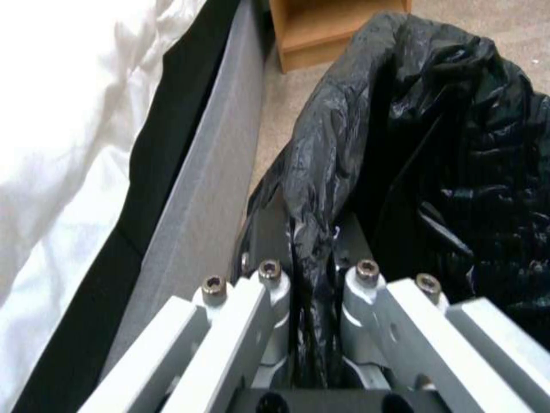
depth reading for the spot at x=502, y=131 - 147 mm
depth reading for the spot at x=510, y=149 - 149 mm
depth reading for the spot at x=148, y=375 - 64 mm
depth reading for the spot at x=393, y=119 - 139 mm
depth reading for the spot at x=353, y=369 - 95 mm
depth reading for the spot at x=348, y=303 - 90 mm
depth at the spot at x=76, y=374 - 299 mm
